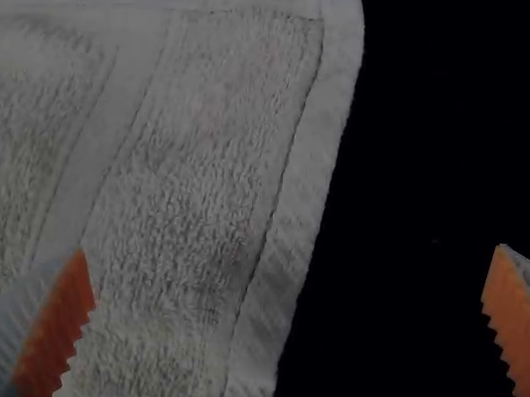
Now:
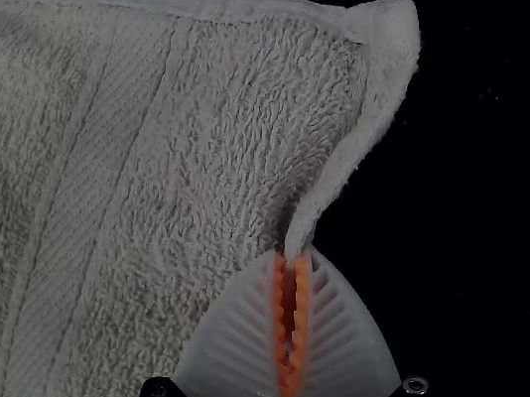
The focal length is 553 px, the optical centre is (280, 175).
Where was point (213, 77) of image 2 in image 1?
[202, 52]
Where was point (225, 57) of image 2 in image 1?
[207, 36]
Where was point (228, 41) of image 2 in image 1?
[212, 25]
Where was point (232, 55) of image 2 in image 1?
[212, 34]
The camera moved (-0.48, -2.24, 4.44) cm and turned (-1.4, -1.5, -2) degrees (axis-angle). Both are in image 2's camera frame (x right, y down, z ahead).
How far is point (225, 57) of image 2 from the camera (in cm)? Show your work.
In image 1: (207, 36)
Lens distortion: too large to triangulate
Depth: about 13.3 cm
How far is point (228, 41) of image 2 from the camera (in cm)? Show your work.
In image 1: (212, 25)
Lens distortion: too large to triangulate
Depth: about 13.3 cm
